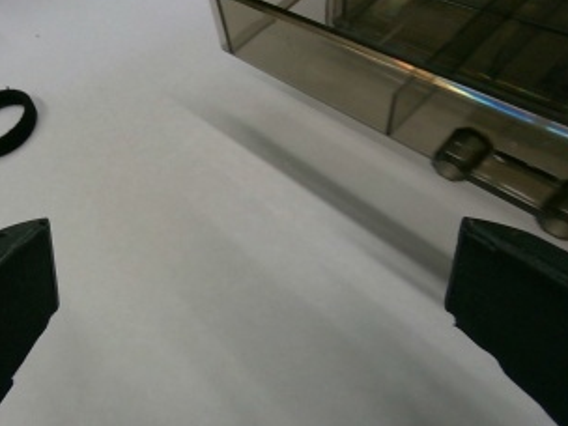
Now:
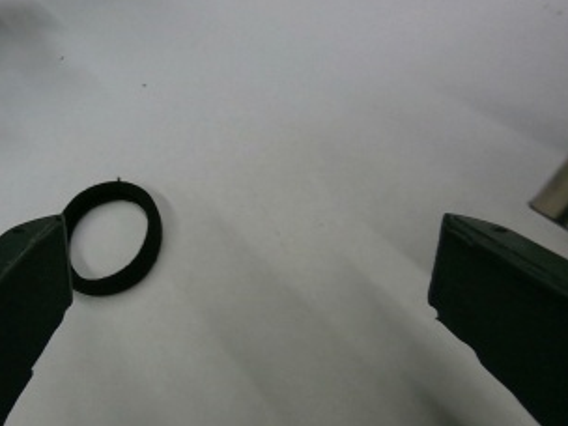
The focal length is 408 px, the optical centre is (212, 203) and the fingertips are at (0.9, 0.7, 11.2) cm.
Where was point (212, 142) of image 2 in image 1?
[79, 64]
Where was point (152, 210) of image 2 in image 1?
[29, 104]
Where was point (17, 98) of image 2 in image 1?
out of view
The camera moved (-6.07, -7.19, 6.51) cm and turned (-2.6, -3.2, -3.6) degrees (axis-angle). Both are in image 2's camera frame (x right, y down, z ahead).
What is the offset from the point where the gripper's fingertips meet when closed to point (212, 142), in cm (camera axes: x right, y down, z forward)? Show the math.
In image 1: (79, 64)
Lens distortion: small
Without the rotation = (79, 64) rotated by (2.6, 3.2, 3.6) degrees = (111, 38)
Parallax in y = 38 - 142 = -104 px
Pixels from centre = 38 - 203 = -165 px
Depth = (focal length * move down - pixels from centre * move ahead) / parallax = (408 * (-7.19) - (-165) * 6.51) / (-104) = (-2933.52 - (-1074.15)) / (-104) = -1859.37 / (-104) = 17.9 cm
Right of the camera = (x - centre x) * depth / focal length = (212 - 212) * 17.9 / 408 = 0.0 cm
Down from the camera = (y - centre y) * depth / focal length = (142 - 203) * 17.9 / 408 = -2.7 cm
Offset = (right, down, depth) - fingertips = (0.0, -2.7, 17.9) - (0.9, 0.7, 11.2) = (-0.9, -3.4, 6.7) cm
Between the fingers? no
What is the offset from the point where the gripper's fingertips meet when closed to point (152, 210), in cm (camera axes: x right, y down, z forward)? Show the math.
In image 1: (29, 104)
Lens distortion: small
Without the rotation = (29, 104) rotated by (2.6, 3.2, 3.6) degrees = (61, 76)
Parallax in y = 76 - 210 = -134 px
Pixels from centre = 76 - 203 = -127 px
Depth = (focal length * move down - pixels from centre * move ahead) / parallax = (408 * (-7.19) - (-127) * 6.51) / (-134) = (-2933.52 - (-826.77)) / (-134) = -2106.75 / (-134) = 15.7 cm
Right of the camera = (x - centre x) * depth / focal length = (152 - 212) * 15.7 / 408 = -2.3 cm
Down from the camera = (y - centre y) * depth / focal length = (210 - 203) * 15.7 / 408 = 0.3 cm
Offset = (right, down, depth) - fingertips = (-2.3, 0.3, 15.7) - (0.9, 0.7, 11.2) = (-3.2, -0.4, 4.5) cm
Between the fingers? no
